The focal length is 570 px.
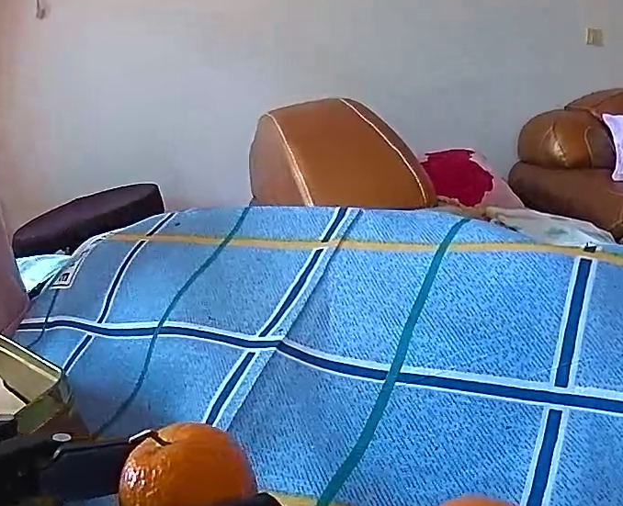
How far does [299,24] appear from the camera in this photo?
7.677 ft

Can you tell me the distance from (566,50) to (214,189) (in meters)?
1.750

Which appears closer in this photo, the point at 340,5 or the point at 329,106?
the point at 329,106

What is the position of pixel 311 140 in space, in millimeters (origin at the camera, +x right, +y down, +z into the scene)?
(-9, -267, 1339)

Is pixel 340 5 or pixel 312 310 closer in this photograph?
pixel 312 310

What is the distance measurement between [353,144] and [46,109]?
1.712 meters

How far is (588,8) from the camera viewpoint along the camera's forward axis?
2.379 metres

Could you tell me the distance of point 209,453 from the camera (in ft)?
0.524

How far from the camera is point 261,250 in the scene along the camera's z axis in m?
0.363

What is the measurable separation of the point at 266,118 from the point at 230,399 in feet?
4.577

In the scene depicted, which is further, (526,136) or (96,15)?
(526,136)

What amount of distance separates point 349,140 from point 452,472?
1.168 metres

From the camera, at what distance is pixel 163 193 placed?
250.0 centimetres

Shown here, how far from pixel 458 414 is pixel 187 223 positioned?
0.870 ft

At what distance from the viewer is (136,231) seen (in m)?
0.438

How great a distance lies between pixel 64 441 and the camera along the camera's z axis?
0.552ft

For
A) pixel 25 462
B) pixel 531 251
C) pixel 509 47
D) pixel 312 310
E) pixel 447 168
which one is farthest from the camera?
pixel 509 47

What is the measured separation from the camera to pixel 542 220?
148.8 centimetres

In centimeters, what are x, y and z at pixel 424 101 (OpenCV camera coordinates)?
(46.8, -70.3, 249.2)

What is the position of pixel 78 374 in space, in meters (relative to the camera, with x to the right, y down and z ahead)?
(-0.156, 0.067, 0.345)

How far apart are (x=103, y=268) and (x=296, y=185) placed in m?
0.883

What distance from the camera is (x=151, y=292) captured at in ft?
1.202

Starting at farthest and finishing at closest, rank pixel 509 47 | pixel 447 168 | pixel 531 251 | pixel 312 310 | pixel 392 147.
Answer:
1. pixel 509 47
2. pixel 447 168
3. pixel 392 147
4. pixel 312 310
5. pixel 531 251
